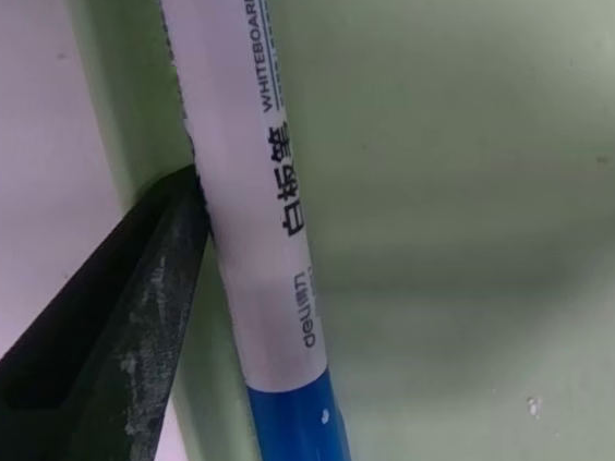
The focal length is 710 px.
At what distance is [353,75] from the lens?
121 millimetres

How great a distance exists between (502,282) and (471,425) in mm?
33

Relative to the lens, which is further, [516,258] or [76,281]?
[516,258]

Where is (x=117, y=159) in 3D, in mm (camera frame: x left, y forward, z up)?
(34, 134, 13)

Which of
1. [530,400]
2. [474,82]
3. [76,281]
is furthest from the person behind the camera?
[530,400]

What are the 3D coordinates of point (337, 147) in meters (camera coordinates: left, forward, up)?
(-0.006, 0.126, 0.015)

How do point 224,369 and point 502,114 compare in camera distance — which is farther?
point 224,369

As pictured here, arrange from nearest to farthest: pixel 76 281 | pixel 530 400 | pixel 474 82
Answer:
1. pixel 76 281
2. pixel 474 82
3. pixel 530 400

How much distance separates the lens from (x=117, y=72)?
0.128 metres

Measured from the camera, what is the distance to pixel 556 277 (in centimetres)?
12.9

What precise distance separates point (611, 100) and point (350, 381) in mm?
74

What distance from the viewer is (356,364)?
14.1cm

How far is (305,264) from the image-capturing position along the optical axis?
0.125 metres

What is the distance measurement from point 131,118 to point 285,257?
3.8 cm

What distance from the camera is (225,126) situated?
0.373 feet

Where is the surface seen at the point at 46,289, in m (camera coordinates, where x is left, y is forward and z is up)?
(0.050, 0.145, -0.011)

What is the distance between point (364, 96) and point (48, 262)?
6.9 cm

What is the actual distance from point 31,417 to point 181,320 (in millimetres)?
36

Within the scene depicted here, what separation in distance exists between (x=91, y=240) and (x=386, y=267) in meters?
0.056

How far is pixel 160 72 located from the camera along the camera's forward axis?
0.127m

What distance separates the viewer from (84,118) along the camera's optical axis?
0.132 metres

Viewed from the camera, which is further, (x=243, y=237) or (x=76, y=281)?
(x=243, y=237)

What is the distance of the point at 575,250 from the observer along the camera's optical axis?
12.7 cm
